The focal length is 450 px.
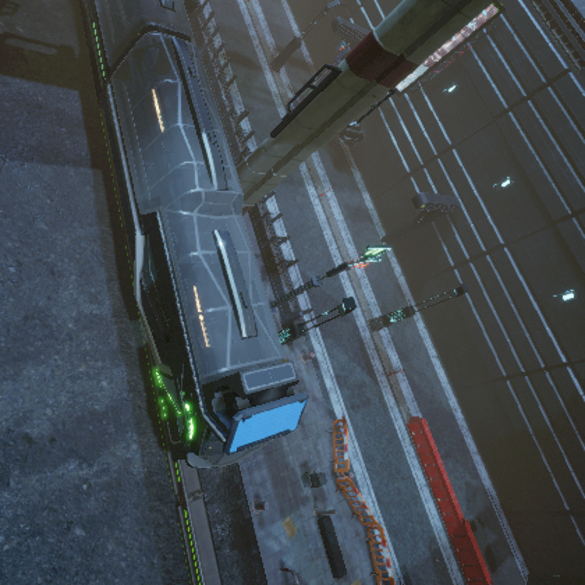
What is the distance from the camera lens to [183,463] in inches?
607

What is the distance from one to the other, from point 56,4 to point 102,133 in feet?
25.2

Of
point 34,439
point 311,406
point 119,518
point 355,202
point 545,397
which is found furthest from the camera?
point 355,202

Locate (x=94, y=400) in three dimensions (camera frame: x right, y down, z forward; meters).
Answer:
(-6.67, 3.53, 14.79)

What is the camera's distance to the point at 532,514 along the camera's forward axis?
24.6 meters

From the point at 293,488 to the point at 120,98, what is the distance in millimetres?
16406

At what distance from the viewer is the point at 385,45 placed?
1222 centimetres

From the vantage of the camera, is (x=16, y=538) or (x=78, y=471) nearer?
(x=16, y=538)

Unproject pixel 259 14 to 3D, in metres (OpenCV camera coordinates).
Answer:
(-2.30, -19.66, 29.10)

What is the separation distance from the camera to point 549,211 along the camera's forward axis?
22060 mm

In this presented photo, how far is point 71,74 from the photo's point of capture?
18425 millimetres

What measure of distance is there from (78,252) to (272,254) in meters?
8.29

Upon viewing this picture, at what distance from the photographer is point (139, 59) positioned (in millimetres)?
15743

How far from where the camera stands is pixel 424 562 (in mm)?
20545

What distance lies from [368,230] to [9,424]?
20.8m

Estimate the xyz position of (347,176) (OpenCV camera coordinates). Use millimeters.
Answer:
(3400, -7523, 28224)

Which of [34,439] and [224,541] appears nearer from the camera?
[34,439]

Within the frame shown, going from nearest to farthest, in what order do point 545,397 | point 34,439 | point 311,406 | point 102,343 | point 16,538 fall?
point 16,538 < point 34,439 < point 102,343 < point 311,406 < point 545,397

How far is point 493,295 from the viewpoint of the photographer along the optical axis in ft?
79.8

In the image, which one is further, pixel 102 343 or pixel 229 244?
pixel 102 343

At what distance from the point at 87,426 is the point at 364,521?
11384mm

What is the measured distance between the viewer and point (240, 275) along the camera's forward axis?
13263 millimetres

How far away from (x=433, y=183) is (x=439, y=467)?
14.6 meters
